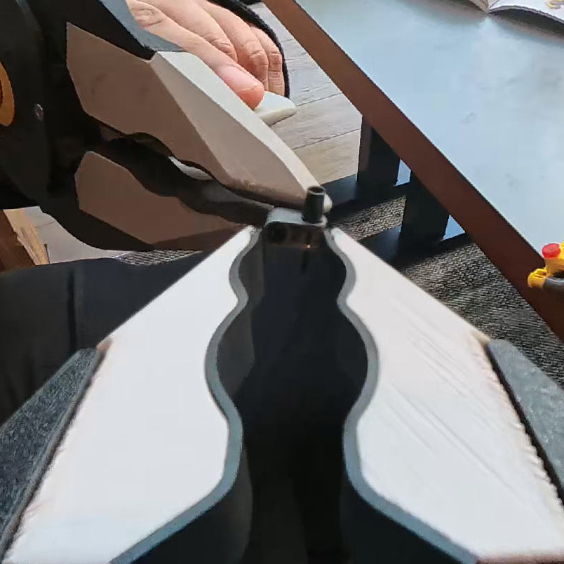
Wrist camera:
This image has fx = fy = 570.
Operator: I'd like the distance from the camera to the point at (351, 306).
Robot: Approx. 10.6 cm.
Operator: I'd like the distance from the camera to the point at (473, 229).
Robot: Approx. 31.7 cm.
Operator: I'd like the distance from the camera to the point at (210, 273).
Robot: Approx. 11.5 cm.
